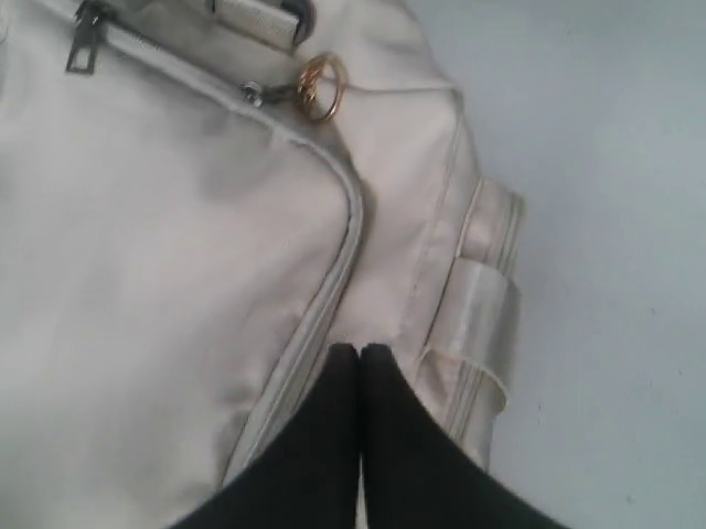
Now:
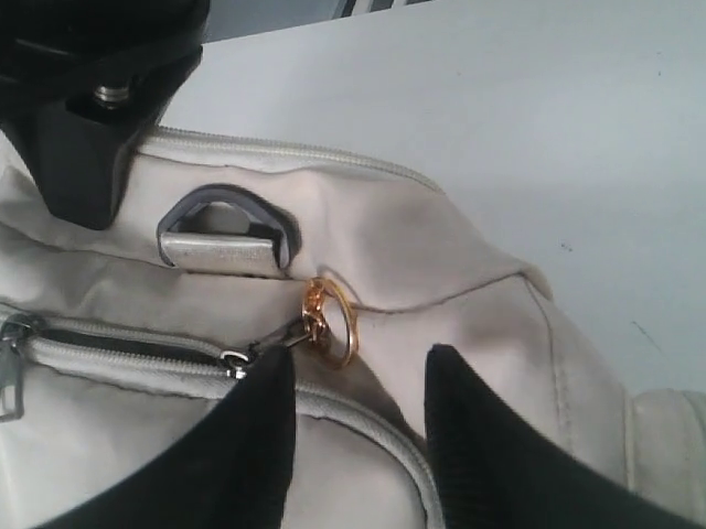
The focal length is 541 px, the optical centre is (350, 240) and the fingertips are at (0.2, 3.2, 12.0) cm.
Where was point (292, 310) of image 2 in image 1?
[291, 78]
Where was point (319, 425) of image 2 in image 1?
[299, 150]
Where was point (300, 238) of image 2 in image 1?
[313, 27]
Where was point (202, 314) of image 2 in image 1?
[229, 55]
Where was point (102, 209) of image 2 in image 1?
out of view
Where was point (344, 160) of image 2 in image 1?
out of view
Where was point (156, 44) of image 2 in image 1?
out of view
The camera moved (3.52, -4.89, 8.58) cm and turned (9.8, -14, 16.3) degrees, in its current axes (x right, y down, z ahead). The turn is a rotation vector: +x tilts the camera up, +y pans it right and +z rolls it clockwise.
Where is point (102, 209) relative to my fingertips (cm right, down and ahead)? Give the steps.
Same point in image 1: out of view, so can't triangulate
Depth ≈ 18.3 cm
Right of the camera = (x − centre x) × depth ÷ focal length = (102 − 350) × 18.3 ÷ 541 = -8.4 cm
Down from the camera = (y − centre y) × depth ÷ focal length = (209 − 240) × 18.3 ÷ 541 = -1.0 cm
Offset = (right, down, depth) − fingertips = (-8.4, -1.0, 18.3) − (0.2, 3.2, 12.0) = (-8.6, -4.2, 6.3) cm
If I closed now, would that point be between the fingertips? no
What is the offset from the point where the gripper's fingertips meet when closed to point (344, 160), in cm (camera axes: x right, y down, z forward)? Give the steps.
Same point in image 1: out of view, so can't triangulate
Depth ≈ 16.8 cm
Right of the camera = (x − centre x) × depth ÷ focal length = (344 − 350) × 16.8 ÷ 541 = -0.2 cm
Down from the camera = (y − centre y) × depth ÷ focal length = (160 − 240) × 16.8 ÷ 541 = -2.5 cm
Offset = (right, down, depth) − fingertips = (-0.2, -2.5, 16.8) − (0.2, 3.2, 12.0) = (-0.4, -5.7, 4.8) cm
If I closed now, would that point be between the fingertips? no
